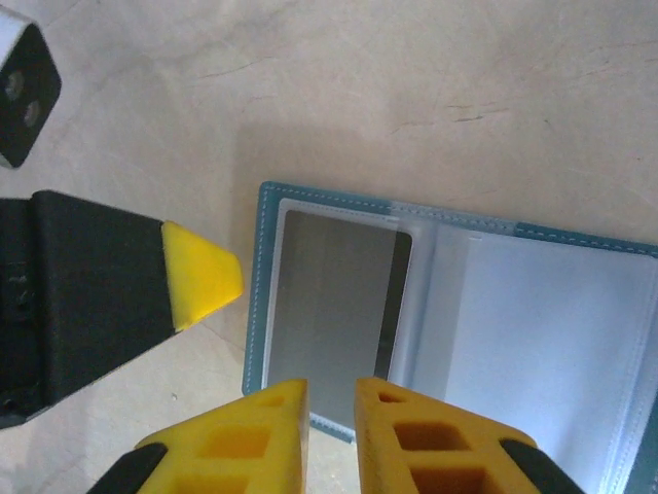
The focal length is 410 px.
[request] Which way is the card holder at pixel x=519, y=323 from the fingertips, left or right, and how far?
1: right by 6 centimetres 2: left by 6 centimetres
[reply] 1
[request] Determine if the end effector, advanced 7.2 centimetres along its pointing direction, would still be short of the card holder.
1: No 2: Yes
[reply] 1
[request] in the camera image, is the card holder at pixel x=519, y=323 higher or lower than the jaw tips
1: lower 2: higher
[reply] 2
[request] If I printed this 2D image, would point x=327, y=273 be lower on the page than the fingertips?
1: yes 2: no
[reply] 2
